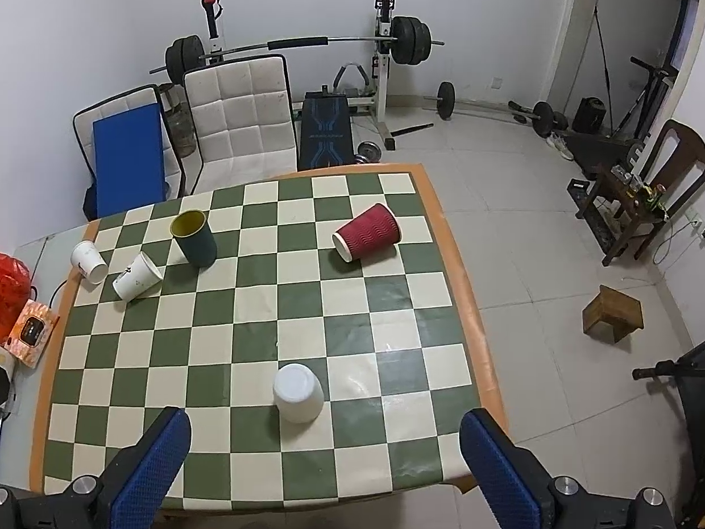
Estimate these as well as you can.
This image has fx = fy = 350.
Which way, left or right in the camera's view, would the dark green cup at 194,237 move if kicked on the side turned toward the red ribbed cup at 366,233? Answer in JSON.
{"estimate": "left"}
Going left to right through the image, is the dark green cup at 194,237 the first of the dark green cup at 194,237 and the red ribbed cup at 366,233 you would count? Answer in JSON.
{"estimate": "yes"}
